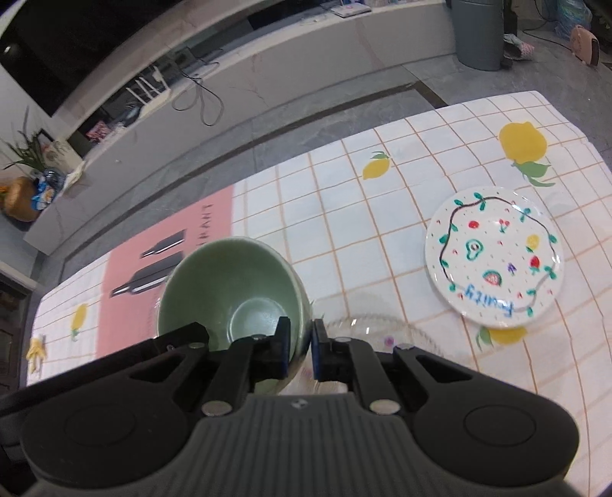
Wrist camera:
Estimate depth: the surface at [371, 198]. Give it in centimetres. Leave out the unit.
30.3
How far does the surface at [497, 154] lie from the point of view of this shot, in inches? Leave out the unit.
10.5
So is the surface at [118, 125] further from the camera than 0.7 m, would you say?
Yes
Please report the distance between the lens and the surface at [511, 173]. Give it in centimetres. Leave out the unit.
25.1
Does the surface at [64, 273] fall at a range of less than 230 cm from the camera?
Yes
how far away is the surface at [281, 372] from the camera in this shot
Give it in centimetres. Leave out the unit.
9.1
